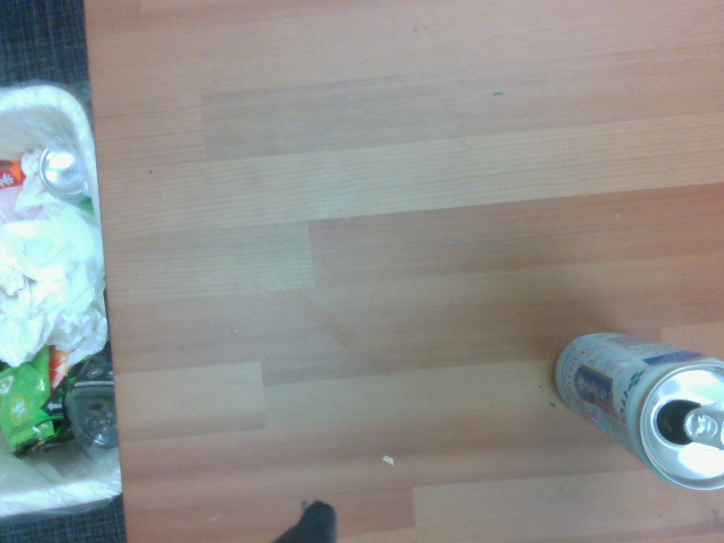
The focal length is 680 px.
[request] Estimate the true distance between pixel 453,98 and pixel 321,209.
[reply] about 109 mm
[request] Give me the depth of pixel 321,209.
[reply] about 435 mm
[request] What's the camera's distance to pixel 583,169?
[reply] about 431 mm
